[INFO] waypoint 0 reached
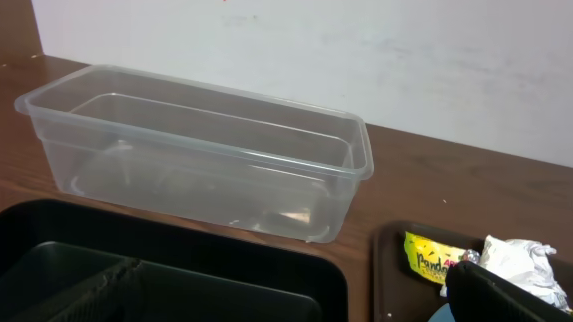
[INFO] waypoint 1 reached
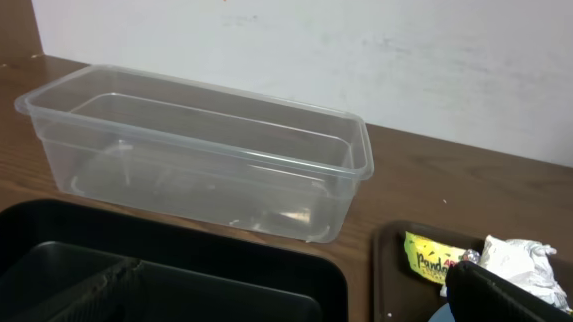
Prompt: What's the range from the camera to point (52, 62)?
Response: 61.5 cm

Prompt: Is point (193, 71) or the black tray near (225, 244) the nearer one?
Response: the black tray near (225, 244)

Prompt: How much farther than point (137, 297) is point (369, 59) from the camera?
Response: 45.6 cm

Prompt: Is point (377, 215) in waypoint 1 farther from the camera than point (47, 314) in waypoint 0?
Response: yes

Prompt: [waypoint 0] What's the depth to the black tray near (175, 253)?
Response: 27.3 cm

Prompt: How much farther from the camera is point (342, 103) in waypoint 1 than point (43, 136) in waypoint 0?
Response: 30.1 cm

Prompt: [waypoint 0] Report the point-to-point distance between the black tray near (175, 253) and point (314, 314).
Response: 12.5 cm

